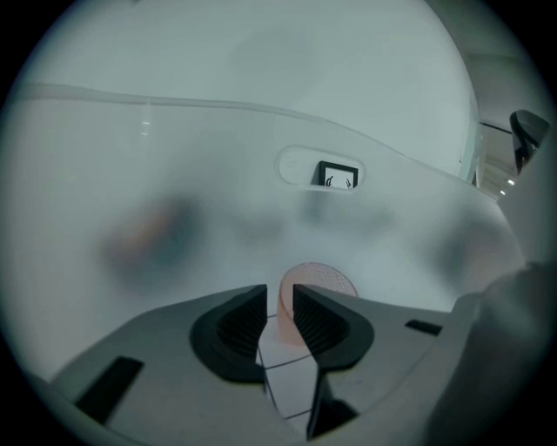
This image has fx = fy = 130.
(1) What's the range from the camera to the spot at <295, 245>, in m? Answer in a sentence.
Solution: The spot at <295, 245> has a depth from the camera of 0.339 meters.
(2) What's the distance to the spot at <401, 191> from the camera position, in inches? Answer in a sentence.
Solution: Seen from the camera, the spot at <401, 191> lies at a depth of 17.6 inches.
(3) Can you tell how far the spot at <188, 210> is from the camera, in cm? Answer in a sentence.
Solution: The distance from the camera to the spot at <188, 210> is 25.7 centimeters.
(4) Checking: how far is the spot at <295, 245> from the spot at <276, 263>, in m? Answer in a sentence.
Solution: The 3D distance between the spot at <295, 245> and the spot at <276, 263> comes to 0.069 meters.
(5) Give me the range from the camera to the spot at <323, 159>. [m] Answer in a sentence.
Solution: The spot at <323, 159> is at a depth of 0.352 meters.
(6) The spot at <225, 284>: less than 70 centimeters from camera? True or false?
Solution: True
